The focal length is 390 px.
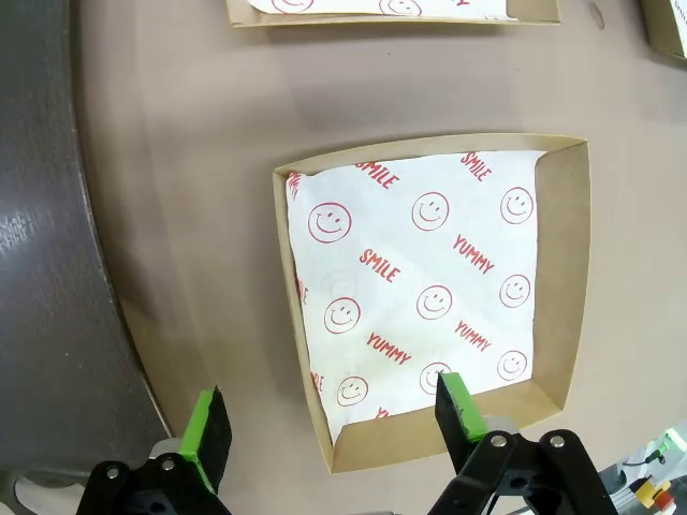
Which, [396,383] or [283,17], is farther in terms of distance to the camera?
[396,383]

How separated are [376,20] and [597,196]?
0.15 m

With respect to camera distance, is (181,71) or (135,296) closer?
(181,71)

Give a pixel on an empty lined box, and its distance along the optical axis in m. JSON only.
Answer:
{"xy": [429, 291], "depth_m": 0.180}

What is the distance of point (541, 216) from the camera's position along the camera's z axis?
171 millimetres

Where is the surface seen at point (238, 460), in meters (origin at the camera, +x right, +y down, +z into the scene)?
(-0.056, 0.112, 0.200)

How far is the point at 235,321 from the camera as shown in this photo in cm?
17.5

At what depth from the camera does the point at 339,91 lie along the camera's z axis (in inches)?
5.97

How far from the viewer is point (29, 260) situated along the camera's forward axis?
0.15 m

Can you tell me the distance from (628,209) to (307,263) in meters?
0.19

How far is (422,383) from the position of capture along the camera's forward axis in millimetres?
197

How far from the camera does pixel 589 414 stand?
0.23 metres

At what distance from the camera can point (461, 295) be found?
18.2cm

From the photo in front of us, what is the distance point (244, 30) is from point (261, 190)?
0.07 metres

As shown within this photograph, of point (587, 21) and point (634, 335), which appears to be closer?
point (587, 21)

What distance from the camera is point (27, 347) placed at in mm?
159

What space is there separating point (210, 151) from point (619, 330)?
0.27 meters

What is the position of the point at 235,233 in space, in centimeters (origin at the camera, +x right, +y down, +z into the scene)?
(-4.3, -1.4, 16.4)
